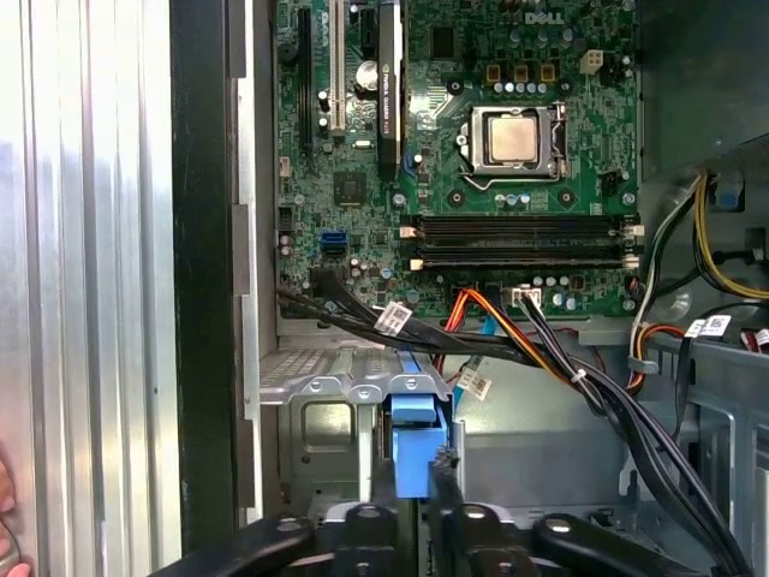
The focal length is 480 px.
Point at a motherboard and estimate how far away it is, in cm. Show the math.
Position in the image: (458, 153)
Opposite edges: (276, 158), (636, 158)
Size in the image = 636 - 276 = 360 px
Physical size ≈ 24.5 cm
Distance from the camera = focal length × physical size / size in the image = 480 × 24.5 / 360 = 32.7 cm
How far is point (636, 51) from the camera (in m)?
0.326
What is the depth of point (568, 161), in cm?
32.3
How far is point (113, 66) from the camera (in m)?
0.329
